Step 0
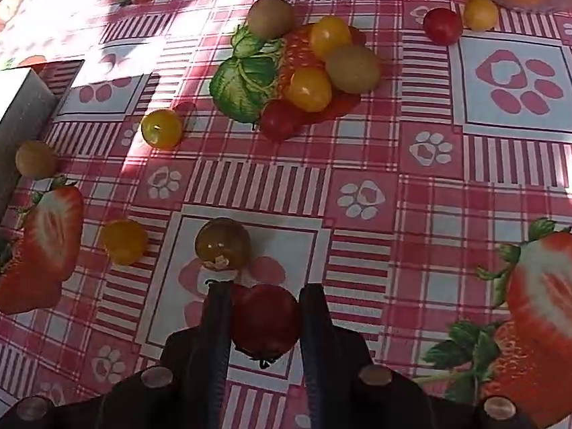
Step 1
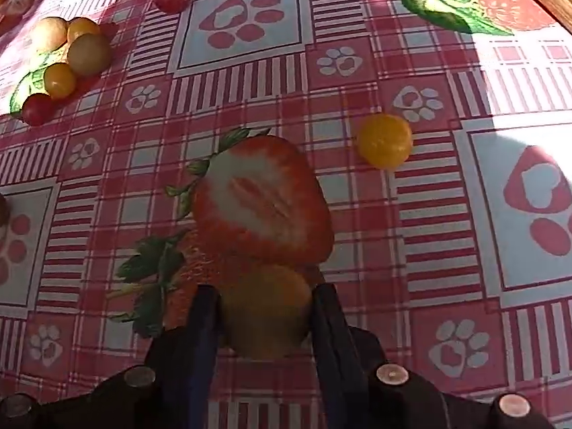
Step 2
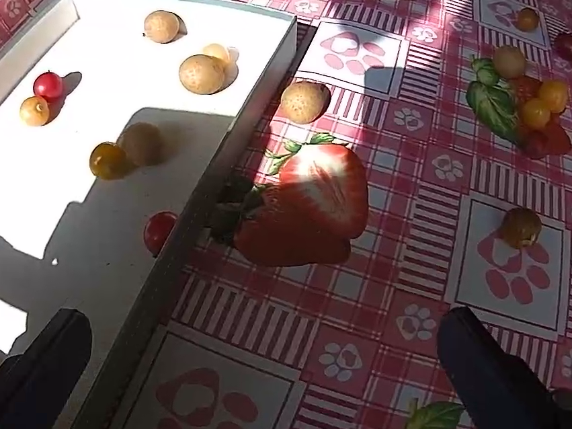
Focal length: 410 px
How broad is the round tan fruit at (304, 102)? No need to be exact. 0.03m
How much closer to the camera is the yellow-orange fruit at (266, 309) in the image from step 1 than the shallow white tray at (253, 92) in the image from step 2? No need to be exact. 0.11m
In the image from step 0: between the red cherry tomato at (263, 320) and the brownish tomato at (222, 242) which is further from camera the brownish tomato
